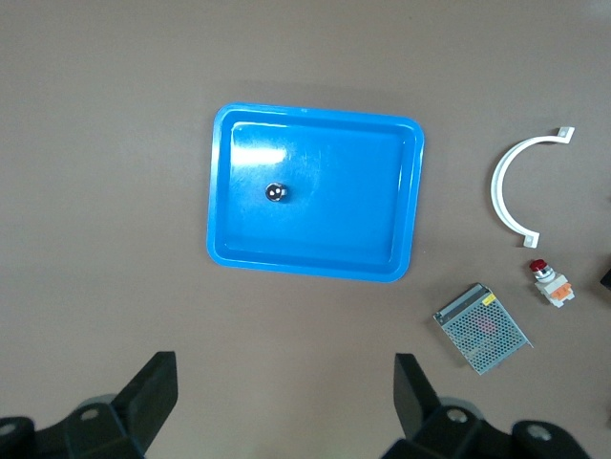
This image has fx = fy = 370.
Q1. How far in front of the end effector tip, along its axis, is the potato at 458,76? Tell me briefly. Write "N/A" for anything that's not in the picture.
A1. N/A

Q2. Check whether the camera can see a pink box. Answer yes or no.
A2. No

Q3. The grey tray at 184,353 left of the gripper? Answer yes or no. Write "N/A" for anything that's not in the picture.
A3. N/A

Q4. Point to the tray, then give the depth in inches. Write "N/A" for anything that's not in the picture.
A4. 315,269, 24.0 in

